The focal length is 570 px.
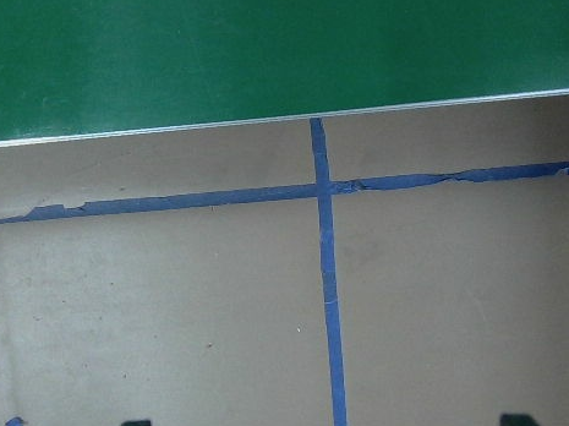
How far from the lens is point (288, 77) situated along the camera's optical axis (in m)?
0.346

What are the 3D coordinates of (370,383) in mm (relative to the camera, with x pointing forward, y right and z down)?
(436, 66, 131)

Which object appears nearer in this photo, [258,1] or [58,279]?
[258,1]

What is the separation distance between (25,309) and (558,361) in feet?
1.342

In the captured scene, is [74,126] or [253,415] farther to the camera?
[253,415]

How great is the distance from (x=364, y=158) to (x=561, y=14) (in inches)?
6.10

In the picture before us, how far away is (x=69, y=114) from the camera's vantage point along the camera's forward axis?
34.3cm

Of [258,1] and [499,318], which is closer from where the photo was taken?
[258,1]

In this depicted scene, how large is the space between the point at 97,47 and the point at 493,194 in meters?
0.295

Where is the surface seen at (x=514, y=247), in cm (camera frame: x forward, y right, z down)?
(43.2, 17.4, 2.6)

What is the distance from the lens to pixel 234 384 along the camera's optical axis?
433 millimetres

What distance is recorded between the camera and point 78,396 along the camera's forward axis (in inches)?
16.91

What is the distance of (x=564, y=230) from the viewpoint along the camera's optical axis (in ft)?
1.419

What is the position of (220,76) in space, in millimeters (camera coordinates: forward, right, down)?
(345, -38, -82)

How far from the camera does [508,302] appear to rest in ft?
1.427

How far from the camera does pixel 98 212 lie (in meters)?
0.421

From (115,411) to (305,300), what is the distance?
0.168m

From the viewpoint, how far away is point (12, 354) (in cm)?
42.6

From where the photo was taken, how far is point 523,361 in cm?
43.8

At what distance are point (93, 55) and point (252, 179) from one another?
5.49 inches

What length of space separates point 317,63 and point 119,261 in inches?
8.13
